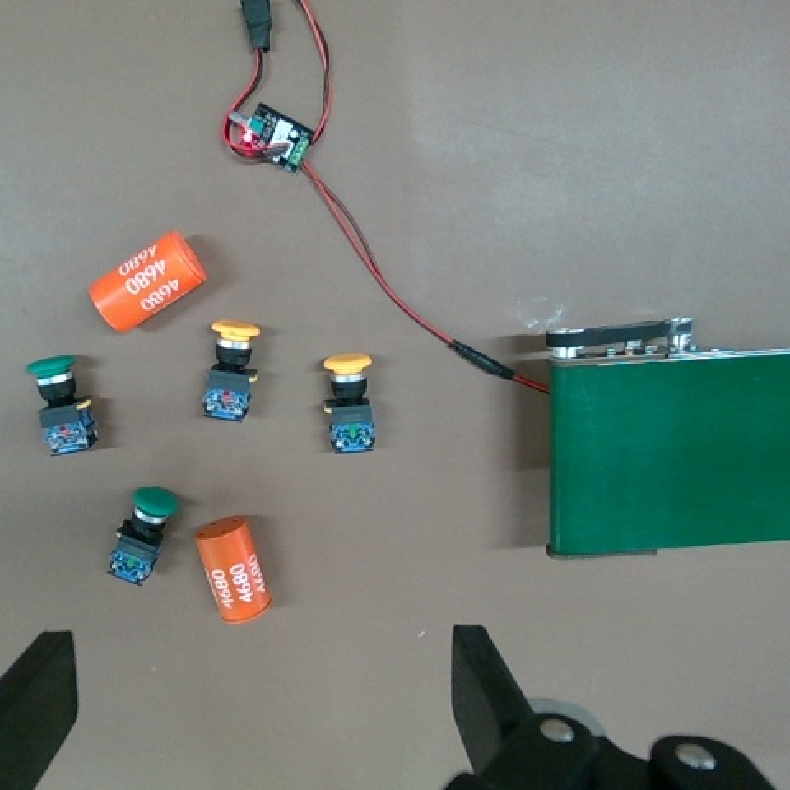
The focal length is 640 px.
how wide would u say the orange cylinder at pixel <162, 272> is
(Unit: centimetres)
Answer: I'd say 4.6 centimetres.
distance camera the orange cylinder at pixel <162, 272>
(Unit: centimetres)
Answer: I'd say 48.4 centimetres.
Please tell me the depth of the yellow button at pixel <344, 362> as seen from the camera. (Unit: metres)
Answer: It's about 0.511 metres away.
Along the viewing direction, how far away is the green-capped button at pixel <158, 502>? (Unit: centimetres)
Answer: Depth: 54.2 centimetres.
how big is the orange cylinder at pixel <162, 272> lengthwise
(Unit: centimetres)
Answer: 8.4 centimetres end to end.
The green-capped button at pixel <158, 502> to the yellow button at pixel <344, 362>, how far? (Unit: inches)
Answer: Roughly 7.8 inches.
